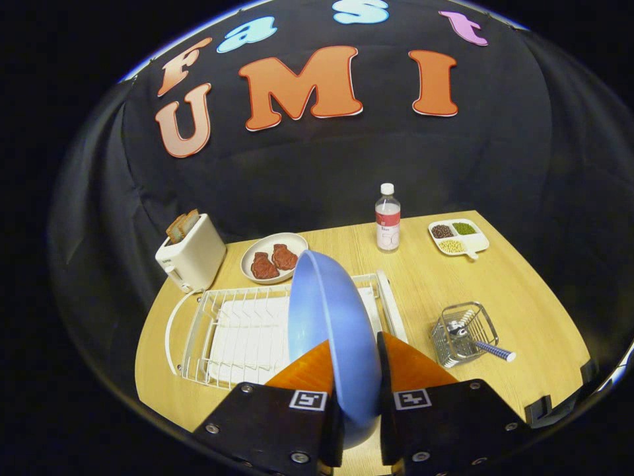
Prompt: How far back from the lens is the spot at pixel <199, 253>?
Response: 53.4 cm.

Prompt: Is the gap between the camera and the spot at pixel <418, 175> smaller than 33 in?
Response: Yes.

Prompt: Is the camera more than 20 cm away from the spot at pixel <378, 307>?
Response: Yes.

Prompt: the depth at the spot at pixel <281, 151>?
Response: 62.2 cm.

